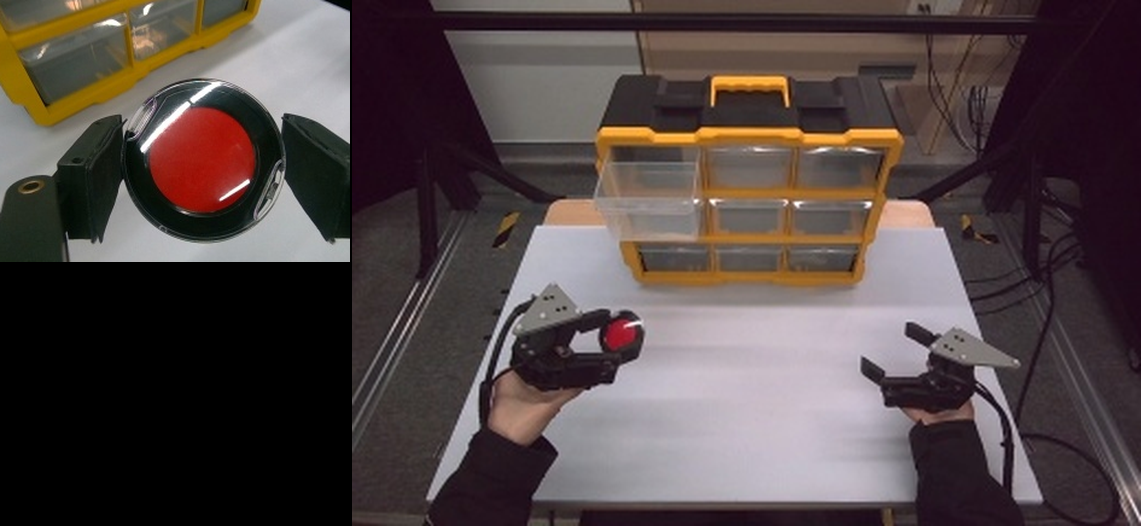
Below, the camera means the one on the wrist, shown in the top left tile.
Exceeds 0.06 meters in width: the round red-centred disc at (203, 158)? no
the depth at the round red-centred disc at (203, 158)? 8.4 centimeters
